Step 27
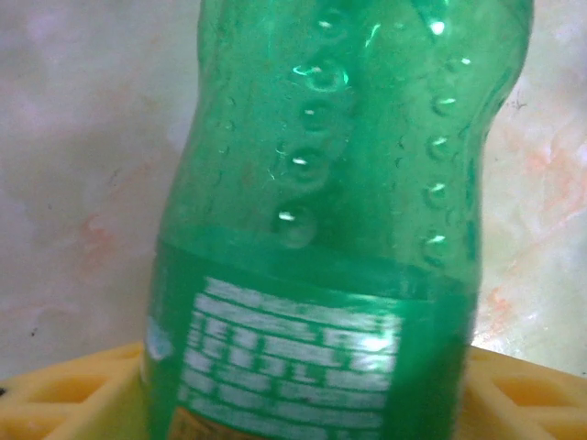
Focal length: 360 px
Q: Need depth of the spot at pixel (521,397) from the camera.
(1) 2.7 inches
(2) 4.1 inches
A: 1
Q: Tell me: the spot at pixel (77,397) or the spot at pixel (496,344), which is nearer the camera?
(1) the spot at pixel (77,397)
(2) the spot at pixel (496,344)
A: 1
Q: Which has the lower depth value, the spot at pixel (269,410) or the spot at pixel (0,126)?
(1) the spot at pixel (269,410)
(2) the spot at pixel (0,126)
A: 1
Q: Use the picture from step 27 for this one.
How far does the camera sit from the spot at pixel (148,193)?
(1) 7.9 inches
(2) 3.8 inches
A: 2
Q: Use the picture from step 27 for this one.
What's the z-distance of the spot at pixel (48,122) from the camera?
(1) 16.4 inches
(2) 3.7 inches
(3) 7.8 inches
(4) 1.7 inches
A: 2
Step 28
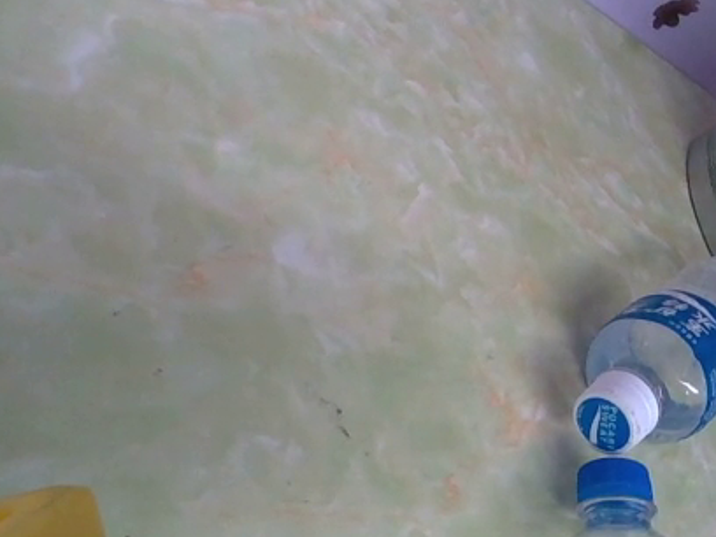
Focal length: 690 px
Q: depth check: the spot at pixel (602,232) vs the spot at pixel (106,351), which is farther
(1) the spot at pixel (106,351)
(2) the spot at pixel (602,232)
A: 2
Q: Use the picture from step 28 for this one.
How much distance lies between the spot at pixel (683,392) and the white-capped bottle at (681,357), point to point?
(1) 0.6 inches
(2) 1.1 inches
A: 1
